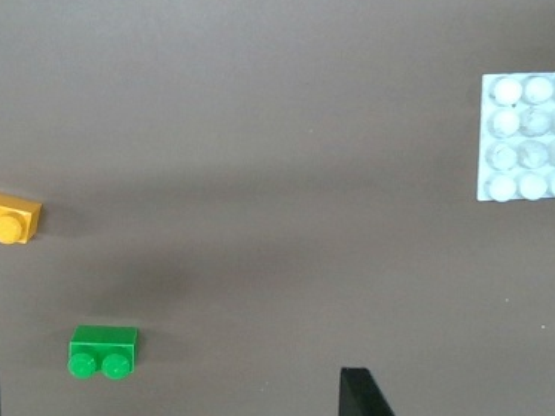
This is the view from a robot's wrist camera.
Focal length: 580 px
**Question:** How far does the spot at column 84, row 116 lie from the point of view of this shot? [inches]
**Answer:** It's 20.9 in away.

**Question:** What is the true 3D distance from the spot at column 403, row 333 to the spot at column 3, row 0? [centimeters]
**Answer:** Best guess: 52.2 cm.

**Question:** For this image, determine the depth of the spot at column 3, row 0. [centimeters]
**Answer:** 49.3 cm, roughly.

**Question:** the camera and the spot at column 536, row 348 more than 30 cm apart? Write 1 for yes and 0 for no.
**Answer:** 1

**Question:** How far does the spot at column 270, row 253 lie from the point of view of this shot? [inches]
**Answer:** Close to 23.4 in.

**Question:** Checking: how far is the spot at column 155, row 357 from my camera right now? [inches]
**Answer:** 23.7 in, roughly.

